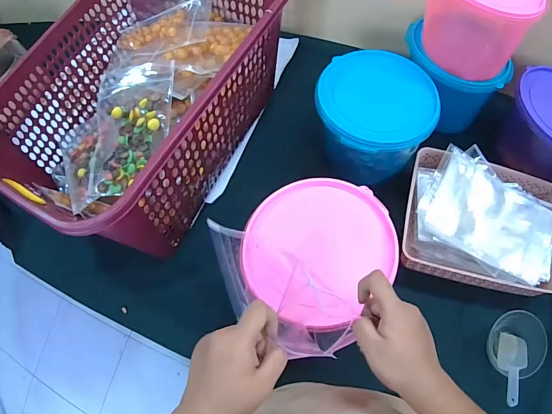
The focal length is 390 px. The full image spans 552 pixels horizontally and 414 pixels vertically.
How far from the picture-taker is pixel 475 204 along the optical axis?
0.655 m

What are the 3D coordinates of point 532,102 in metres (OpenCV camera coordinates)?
(0.477, -0.204, 0.604)

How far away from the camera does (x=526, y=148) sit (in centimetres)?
71.9

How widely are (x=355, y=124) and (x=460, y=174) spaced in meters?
0.223

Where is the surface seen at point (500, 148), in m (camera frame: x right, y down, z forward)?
(0.488, -0.134, 0.752)

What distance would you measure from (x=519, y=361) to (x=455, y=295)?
0.188 m

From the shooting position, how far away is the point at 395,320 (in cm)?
34.5

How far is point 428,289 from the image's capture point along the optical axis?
28.51 inches

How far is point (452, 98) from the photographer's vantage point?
767mm

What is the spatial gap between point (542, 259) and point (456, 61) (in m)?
0.401

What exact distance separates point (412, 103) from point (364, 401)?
1.538 feet

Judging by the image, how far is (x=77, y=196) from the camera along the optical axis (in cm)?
65.8

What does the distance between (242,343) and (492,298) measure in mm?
549

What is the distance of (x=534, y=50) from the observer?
0.667m

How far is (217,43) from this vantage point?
687 mm

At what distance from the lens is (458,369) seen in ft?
2.032

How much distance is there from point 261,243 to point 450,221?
1.164 ft

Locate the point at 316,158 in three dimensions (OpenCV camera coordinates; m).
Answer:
(0.078, -0.094, 0.759)
